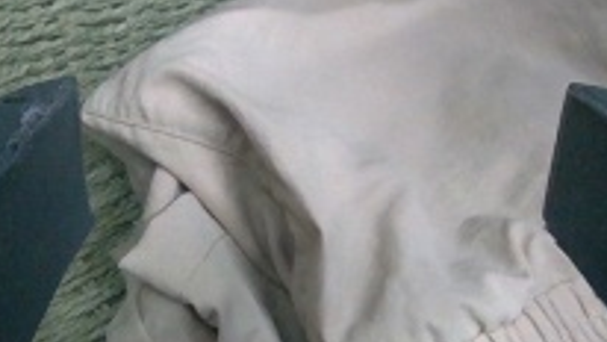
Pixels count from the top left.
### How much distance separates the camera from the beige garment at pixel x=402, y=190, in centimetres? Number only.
22.6

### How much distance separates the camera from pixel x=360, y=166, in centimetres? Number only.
22.3

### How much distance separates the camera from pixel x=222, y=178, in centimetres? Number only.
20.0

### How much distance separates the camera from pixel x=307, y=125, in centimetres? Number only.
21.7

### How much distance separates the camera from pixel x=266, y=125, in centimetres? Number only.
20.0

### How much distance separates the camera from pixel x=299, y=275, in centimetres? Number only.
19.2

